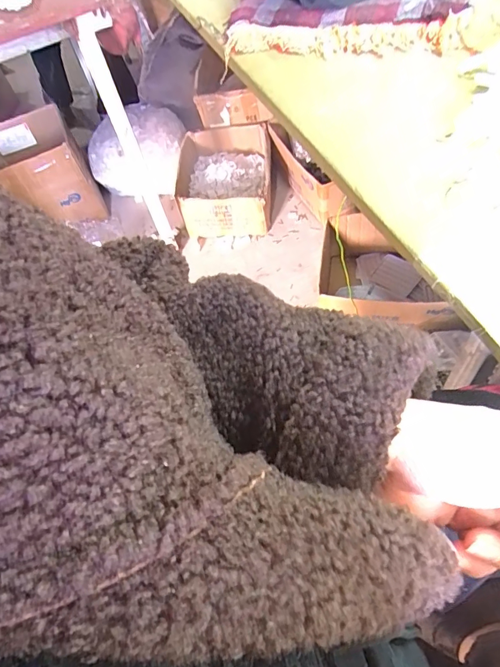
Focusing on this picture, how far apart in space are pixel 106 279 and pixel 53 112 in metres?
1.61

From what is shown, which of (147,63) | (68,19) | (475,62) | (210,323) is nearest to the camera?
(210,323)

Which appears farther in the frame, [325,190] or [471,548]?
[325,190]

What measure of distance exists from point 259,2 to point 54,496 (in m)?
0.69

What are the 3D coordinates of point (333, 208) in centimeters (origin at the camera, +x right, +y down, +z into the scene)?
(25.6, -38.0, 133.0)

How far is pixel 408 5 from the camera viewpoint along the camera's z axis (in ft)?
1.68

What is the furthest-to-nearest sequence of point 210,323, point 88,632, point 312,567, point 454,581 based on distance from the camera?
point 210,323 → point 454,581 → point 312,567 → point 88,632

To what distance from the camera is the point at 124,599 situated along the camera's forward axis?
9.7 cm

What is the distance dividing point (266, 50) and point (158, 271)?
426 millimetres

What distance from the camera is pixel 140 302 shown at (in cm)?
17.5

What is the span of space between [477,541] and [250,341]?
0.469ft

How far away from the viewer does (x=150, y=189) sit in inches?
59.09

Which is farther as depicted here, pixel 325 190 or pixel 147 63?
pixel 147 63

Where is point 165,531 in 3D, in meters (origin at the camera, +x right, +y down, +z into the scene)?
(-0.021, 0.049, 0.102)

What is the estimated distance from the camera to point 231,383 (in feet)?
0.74

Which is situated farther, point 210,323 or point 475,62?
point 475,62

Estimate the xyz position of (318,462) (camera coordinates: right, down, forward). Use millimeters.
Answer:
(31, 60, 192)

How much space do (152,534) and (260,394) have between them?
0.376 feet

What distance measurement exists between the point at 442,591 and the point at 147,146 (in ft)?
5.17

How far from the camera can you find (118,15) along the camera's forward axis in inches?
34.75

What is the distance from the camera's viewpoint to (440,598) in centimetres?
14.9

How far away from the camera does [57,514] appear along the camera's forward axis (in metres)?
0.09

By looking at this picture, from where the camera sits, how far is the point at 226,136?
4.965ft
